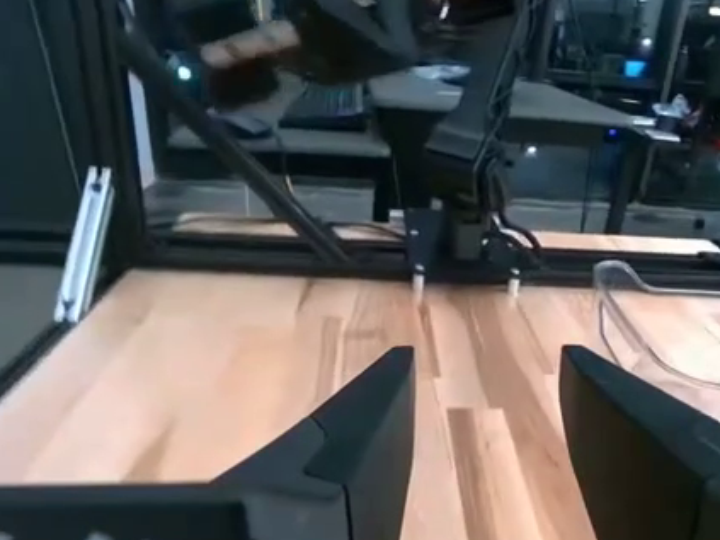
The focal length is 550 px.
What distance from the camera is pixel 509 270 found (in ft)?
1.965

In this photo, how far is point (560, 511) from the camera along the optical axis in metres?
0.324

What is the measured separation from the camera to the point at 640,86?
3.241m

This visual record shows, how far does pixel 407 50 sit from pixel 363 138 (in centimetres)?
68.9

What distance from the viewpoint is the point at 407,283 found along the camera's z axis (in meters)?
0.605

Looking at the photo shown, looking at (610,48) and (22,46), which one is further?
(610,48)

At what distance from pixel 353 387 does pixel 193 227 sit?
639 mm

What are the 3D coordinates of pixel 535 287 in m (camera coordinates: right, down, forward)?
(0.198, 0.019, 0.604)

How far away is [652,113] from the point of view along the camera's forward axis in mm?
2225

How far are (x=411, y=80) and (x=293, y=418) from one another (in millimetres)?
822

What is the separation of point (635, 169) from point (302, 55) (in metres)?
2.673

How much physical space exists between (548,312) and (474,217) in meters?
0.131

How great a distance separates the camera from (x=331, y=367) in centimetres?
46.4

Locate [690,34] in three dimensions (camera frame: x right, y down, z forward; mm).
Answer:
(2034, -1460, 3150)

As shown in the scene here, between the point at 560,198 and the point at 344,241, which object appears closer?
the point at 344,241

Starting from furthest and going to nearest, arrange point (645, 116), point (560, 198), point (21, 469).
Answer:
1. point (560, 198)
2. point (645, 116)
3. point (21, 469)

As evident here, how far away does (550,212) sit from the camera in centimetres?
320.6

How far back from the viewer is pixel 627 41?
325.8cm

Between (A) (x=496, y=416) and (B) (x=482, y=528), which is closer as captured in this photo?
(B) (x=482, y=528)

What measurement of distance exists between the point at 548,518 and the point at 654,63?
373.8 cm

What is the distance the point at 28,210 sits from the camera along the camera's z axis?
628 millimetres

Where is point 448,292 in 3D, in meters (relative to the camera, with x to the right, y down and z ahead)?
(0.097, 0.024, 0.591)

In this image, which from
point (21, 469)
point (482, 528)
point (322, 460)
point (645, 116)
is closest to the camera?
point (322, 460)
